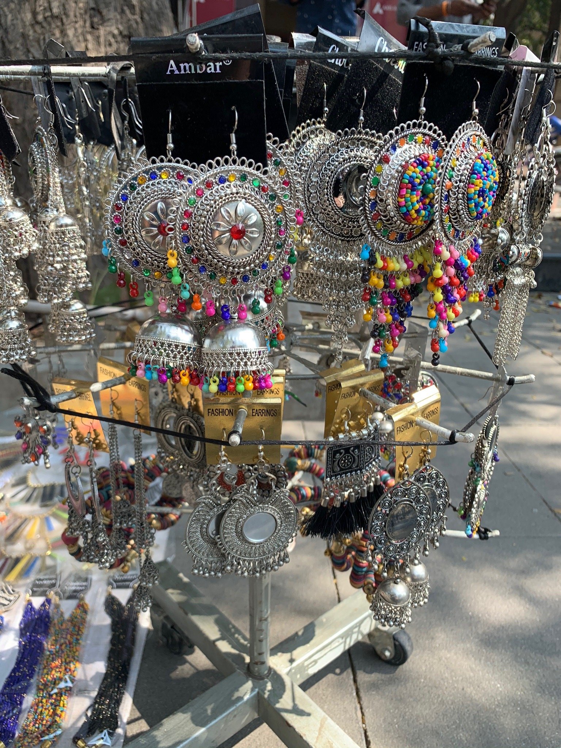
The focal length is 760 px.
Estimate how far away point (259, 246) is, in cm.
31.5
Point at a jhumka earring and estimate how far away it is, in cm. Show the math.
Location: (58, 244)
Endpoints: (38, 120), (72, 343)
Apparent size = √((72 − 38)² + (343 − 120)²) = 226 px
Actual size ≈ 11.2 cm
Distance from the camera = focal length × actual size / apparent size = 760 × 11.2 / 226 = 37.7 cm
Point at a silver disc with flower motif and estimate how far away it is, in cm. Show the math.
Location: (234, 226)
Endpoints: (232, 158), (236, 294)
Apparent size = √((236 − 232)² + (294 − 158)²) = 136 px
Actual size ≈ 5.6 cm
Distance from the camera = focal length × actual size / apparent size = 760 × 5.6 / 136 = 31.3 cm
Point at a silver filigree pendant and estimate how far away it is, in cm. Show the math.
Location: (148, 221)
Endpoints: (144, 281), (154, 158)
Apparent size = √((154 − 144)² + (281 − 158)²) = 123 px
Actual size ≈ 5.2 cm
Distance from the camera = focal length × actual size / apparent size = 760 × 5.2 / 123 = 32.1 cm
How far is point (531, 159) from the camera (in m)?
0.37
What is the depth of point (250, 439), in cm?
38.2
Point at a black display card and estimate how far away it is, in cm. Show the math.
Location: (202, 101)
Endpoints: (136, 79), (265, 120)
Apparent size = √((265 − 136)² + (120 − 79)²) = 135 px
Actual size ≈ 5.4 cm
Distance from the camera = focal length × actual size / apparent size = 760 × 5.4 / 135 = 30.4 cm
